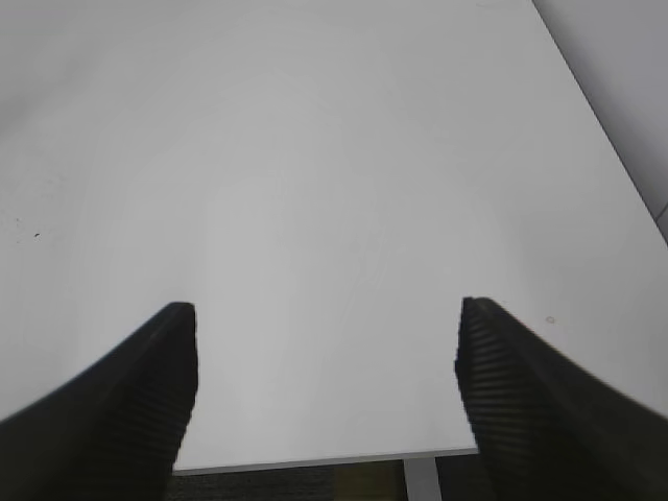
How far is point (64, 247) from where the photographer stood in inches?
16.01

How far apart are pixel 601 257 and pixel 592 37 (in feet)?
0.889

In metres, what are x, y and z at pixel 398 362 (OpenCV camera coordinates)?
(0.043, 0.090, 0.354)

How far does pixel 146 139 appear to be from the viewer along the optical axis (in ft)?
1.573

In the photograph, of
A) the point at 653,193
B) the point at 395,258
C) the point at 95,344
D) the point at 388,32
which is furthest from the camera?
the point at 388,32

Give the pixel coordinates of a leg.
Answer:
(422,480)

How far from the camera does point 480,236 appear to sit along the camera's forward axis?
417 millimetres

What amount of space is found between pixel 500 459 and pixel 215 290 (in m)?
0.312

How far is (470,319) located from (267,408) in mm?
255

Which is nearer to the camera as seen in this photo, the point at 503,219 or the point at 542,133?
the point at 503,219

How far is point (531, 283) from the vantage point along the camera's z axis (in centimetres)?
39.1

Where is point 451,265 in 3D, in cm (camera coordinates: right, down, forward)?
(9.0, 2.7, 40.1)

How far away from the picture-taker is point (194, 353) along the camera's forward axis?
0.387 ft

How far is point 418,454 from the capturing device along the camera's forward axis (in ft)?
1.058

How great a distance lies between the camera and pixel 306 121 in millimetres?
497

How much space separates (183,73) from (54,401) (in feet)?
1.673

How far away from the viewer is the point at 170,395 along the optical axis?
0.102 meters

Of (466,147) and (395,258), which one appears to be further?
(466,147)
